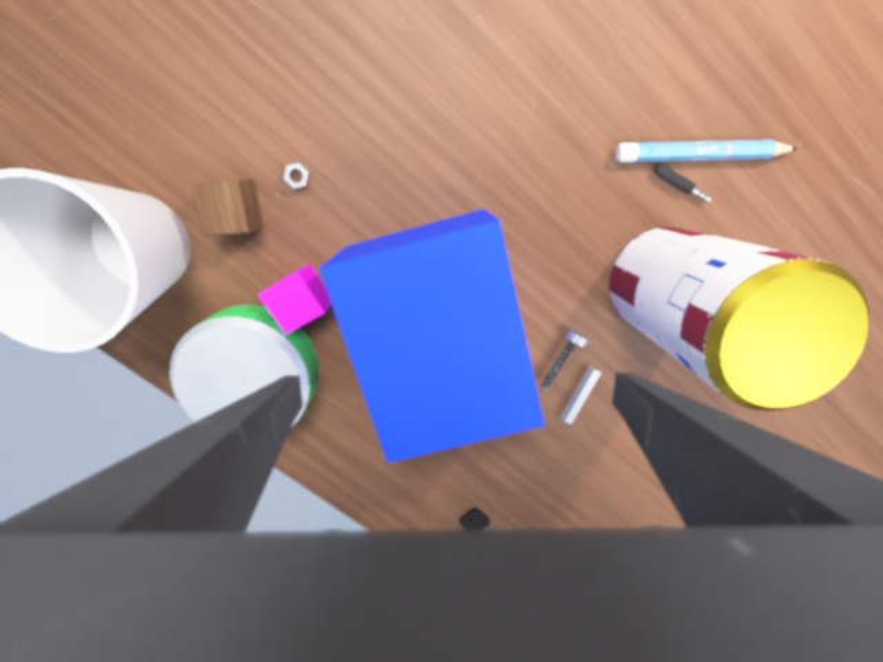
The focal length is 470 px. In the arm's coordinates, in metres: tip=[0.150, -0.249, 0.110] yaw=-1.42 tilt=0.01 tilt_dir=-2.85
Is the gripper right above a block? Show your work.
Block: at (297, 298)
Where the gripper would land: (449, 304)
Error right in the image: about -0.089 m
Error up in the image: about -0.009 m
Image right, in the arm's axes = (cos(yaw), sin(yaw)) = (cos(-1.42), sin(-1.42)) = (0.150, -0.989)
Image up, in the arm's axes = (-sin(yaw), cos(yaw)) = (0.989, 0.150)
Move = error right * image right + error up * image up = -0.089 * (0.150, -0.989) + (-0.009) * (0.989, 0.150) = (-0.022, 0.087) m
Goal = tip + move = (0.150, -0.249) + (-0.022, 0.087) = (0.128, -0.162) m
Length of the move = sqrt((-0.022)^2 + 0.087^2) = 0.090 m
Lined up (within 0.02 m)? 0.090 >= 0.02, so no
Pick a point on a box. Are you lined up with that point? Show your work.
Box: at (435, 335)
Where the gripper would land: (449, 304)
Error right in the image: about -0.008 m
Error up in the image: about -0.017 m
Image right, in the arm's axes = (cos(yaw), sin(yaw)) = (cos(-1.42), sin(-1.42)) = (0.150, -0.989)
Image up, in the arm's axes = (-sin(yaw), cos(yaw)) = (0.989, 0.150)
Move = error right * image right + error up * image up = -0.008 * (0.150, -0.989) + (-0.017) * (0.989, 0.150) = (-0.018, 0.005) m
Goal = tip + move = (0.150, -0.249) + (-0.018, 0.005) = (0.132, -0.244) m
Length of the move = sqrt((-0.018)^2 + 0.005^2) = 0.019 m
Lined up (within 0.02 m)? 0.019 < 0.02, so yes
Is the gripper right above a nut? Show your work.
Nut: at (290, 175)
Where the gripper would land: (449, 304)
Error right in the image: about -0.092 m
Error up in the image: about 0.061 m
Image right, in the arm's axes = (cos(yaw), sin(yaw)) = (cos(-1.42), sin(-1.42)) = (0.150, -0.989)
Image up, in the arm's axes = (-sin(yaw), cos(yaw)) = (0.989, 0.150)
Move = error right * image right + error up * image up = -0.092 * (0.150, -0.989) + 0.061 * (0.989, 0.150) = (0.047, 0.100) m
Goal = tip + move = (0.150, -0.249) + (0.047, 0.100) = (0.197, -0.149) m
Length of the move = sqrt(0.047^2 + 0.100^2) = 0.110 m
Lined up (within 0.02 m)? 0.110 >= 0.02, so no
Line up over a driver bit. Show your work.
Driver bit: at (581, 393)
Where the gripper would land: (449, 304)
Error right in the image: about 0.092 m
Error up in the image: about -0.082 m
Image right, in the arm's axes = (cos(yaw), sin(yaw)) = (cos(-1.42), sin(-1.42)) = (0.150, -0.989)
Image up, in the arm's axes = (-sin(yaw), cos(yaw)) = (0.989, 0.150)
Move = error right * image right + error up * image up = 0.092 * (0.150, -0.989) + (-0.082) * (0.989, 0.150) = (-0.067, -0.103) m
Goal = tip + move = (0.150, -0.249) + (-0.067, -0.103) = (0.083, -0.352) m
Length of the move = sqrt((-0.067)^2 + (-0.103)^2) = 0.123 m
Lined up already (within 0.02 m)? 0.123 >= 0.02, so no
